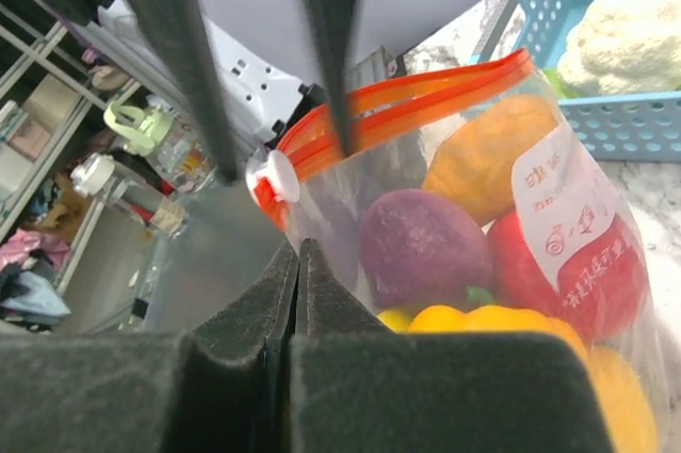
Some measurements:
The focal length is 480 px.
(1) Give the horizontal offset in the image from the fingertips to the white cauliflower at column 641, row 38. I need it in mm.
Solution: Right 227 mm.
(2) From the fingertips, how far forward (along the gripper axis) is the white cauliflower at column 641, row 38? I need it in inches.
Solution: Approximately 8.1 in.
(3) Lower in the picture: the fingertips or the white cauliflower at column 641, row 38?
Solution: The fingertips.
